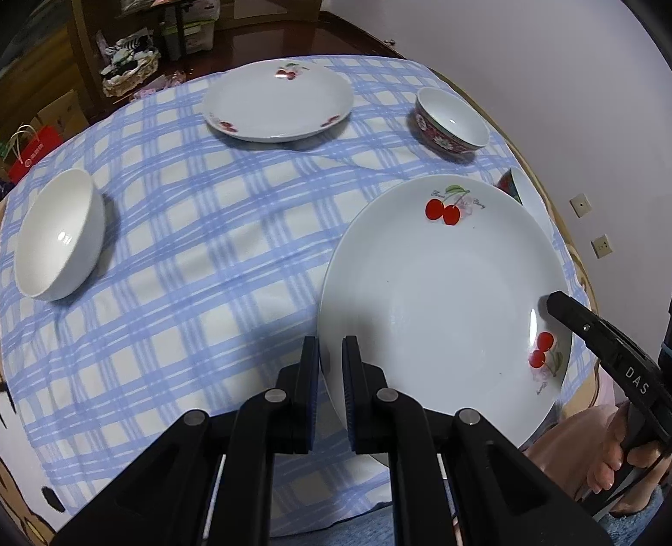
1. From where this photo was taken, how far away is the spot at column 341, row 478 in cm? Reply in plain English.
The spot at column 341, row 478 sits about 17cm away.
2. I need the depth offset of the spot at column 519, row 94 relative to the spot at column 232, row 217, please. Measure in cm. Reply in plain English.
Roughly 51cm.
3. 13cm: is the spot at column 524, row 195 farther than that from the camera? Write 1 for yes and 0 for no.
1
4. How far is the spot at column 292, row 160 from me, looking through this camera in cm? Reply in plain English.
It's 24cm away.
5. Depth comparison between the spot at column 270, row 329 and the spot at column 321, row 359: which is farther? Reply in plain English.
It's the spot at column 270, row 329.
